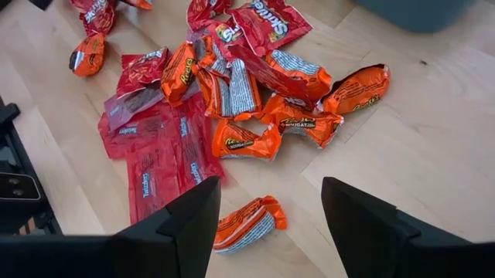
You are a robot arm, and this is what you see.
Operator: To find the orange candy near (87, 57) in the image after spotting the red candy packet near (272, 23), should I look right or left?
Robot: Left
Operator: As a shutter curtain closes across the frame starting from the left, which is hidden last, the red candy packet near (272, 23) or the orange candy near (87, 57)?
Robot: The red candy packet
Operator: Would a person facing the camera need to reach to their right to get the teal bin near (421, 15)?
Robot: No
Operator: Of the right or left border of the picture, which does the teal bin near (421, 15) sit away from?
Robot: Left
